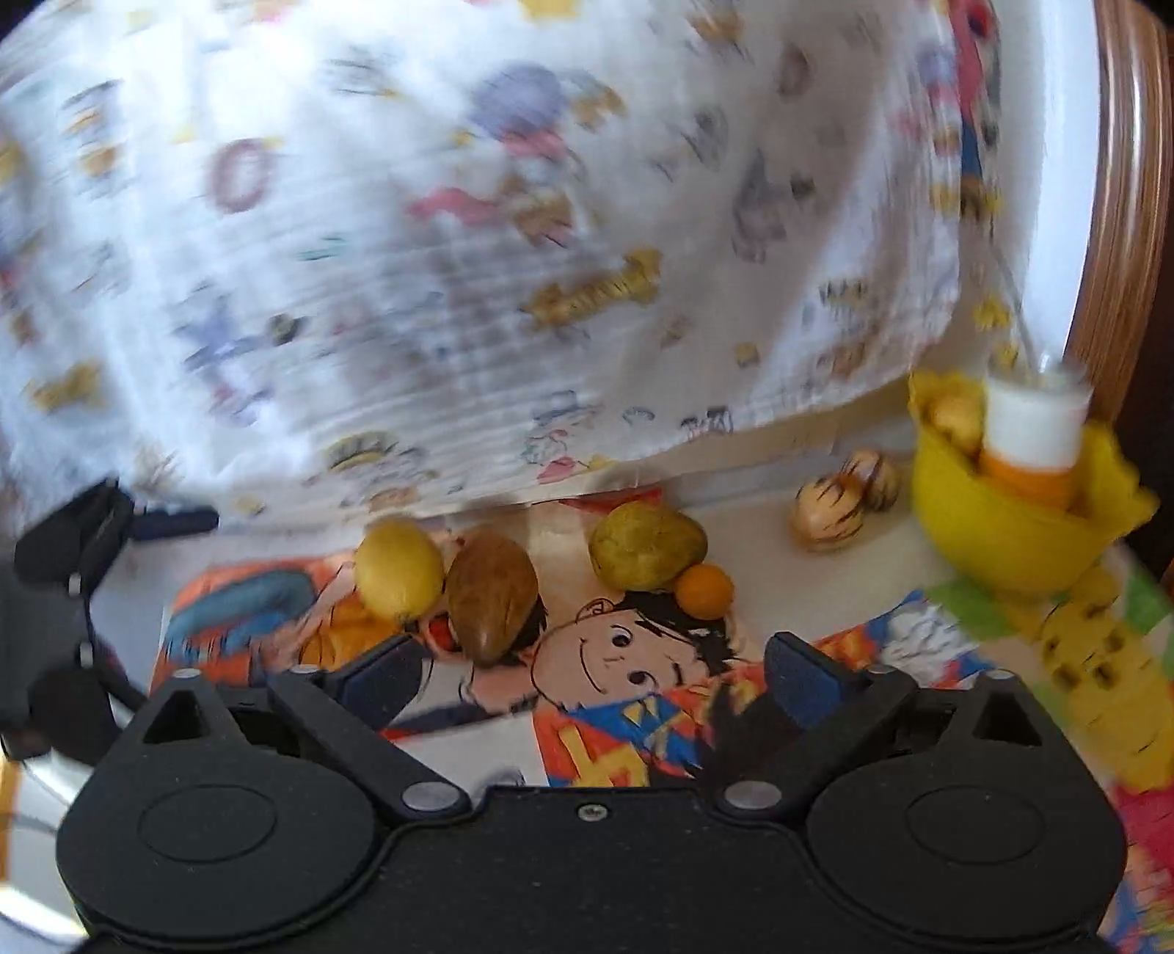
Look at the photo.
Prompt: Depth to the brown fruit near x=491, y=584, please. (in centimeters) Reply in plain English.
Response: Looking through the camera, the brown fruit near x=491, y=584 is about 28.4 centimeters away.

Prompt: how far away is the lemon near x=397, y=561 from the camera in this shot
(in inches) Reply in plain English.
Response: The lemon near x=397, y=561 lies at roughly 11.7 inches from the camera.

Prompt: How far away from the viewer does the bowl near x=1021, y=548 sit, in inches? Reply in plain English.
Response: From where the picture was taken, the bowl near x=1021, y=548 is about 10.6 inches away.

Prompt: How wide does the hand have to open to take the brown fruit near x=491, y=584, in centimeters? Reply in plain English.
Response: The physical width of the brown fruit near x=491, y=584 comes out to 4.9 centimeters.

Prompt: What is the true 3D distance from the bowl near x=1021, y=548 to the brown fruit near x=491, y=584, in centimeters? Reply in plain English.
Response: A straight line from the bowl near x=1021, y=548 to the brown fruit near x=491, y=584 would be 32.6 centimeters long.

